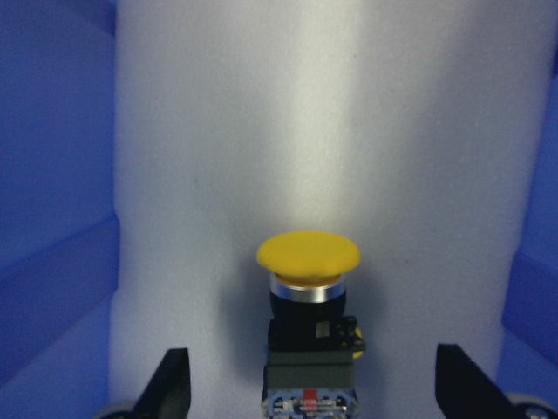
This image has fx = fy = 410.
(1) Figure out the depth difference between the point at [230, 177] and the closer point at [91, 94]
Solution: Looks like 2.4 cm.
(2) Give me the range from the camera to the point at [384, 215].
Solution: Roughly 17.9 cm from the viewpoint.
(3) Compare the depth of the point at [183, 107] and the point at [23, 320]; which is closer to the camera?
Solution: That's the point at [23, 320].
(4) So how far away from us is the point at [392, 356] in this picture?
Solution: It's roughly 19.0 cm from the lens.
